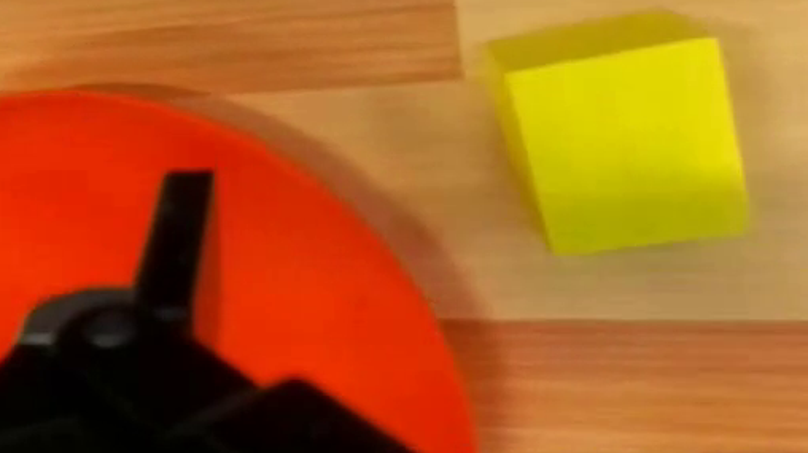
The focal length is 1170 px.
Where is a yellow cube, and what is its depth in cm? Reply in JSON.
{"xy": [606, 88], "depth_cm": 22.3}
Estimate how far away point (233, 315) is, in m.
0.288
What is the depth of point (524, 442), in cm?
28.2
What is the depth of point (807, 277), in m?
0.252
